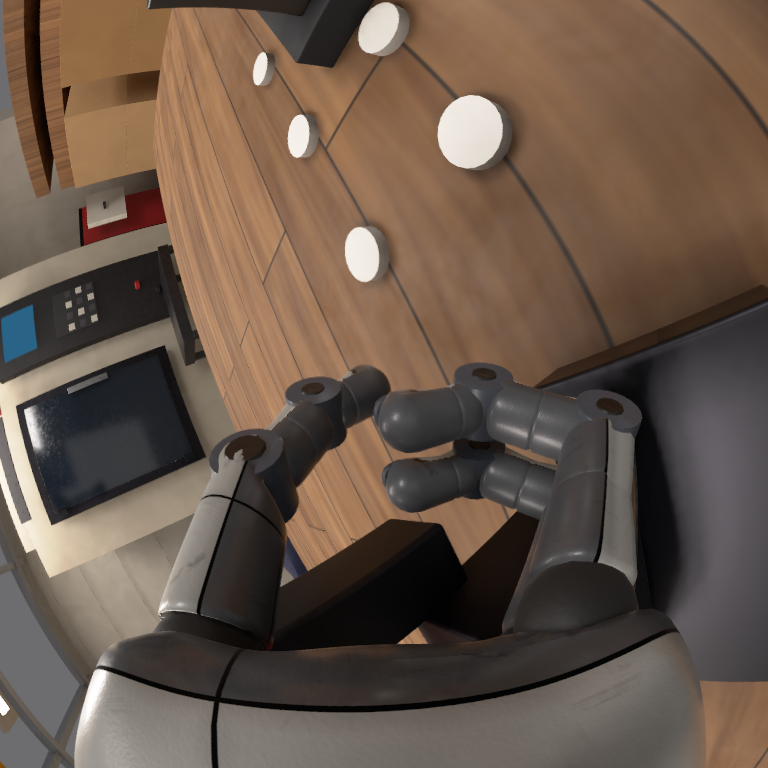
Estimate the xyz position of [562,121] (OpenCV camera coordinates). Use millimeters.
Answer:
(70, -103, 98)

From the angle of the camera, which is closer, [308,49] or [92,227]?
[308,49]

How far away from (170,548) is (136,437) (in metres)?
2.488

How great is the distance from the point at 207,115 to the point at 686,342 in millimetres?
614

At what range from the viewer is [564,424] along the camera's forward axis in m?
0.073

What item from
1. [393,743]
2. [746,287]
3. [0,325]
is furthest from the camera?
[0,325]

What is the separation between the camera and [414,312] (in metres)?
0.206

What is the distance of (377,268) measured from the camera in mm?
205

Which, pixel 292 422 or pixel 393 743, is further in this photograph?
pixel 292 422

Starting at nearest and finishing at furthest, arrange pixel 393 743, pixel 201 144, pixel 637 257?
pixel 393 743 < pixel 637 257 < pixel 201 144

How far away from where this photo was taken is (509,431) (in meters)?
0.082

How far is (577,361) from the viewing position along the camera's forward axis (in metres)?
0.132

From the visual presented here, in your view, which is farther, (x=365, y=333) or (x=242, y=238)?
(x=242, y=238)

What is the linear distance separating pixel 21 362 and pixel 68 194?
296.7 centimetres

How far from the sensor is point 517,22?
84 millimetres

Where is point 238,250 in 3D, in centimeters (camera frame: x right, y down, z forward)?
(-19.2, -17.6, 41.2)

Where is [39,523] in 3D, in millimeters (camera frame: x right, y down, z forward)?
(-3188, 1291, 1924)

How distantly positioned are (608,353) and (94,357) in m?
3.872

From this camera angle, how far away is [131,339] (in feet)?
9.412

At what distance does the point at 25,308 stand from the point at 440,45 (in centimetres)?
420.0

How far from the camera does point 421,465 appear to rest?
0.095 meters

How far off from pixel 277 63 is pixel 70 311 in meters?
3.745

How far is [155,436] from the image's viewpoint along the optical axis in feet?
8.831
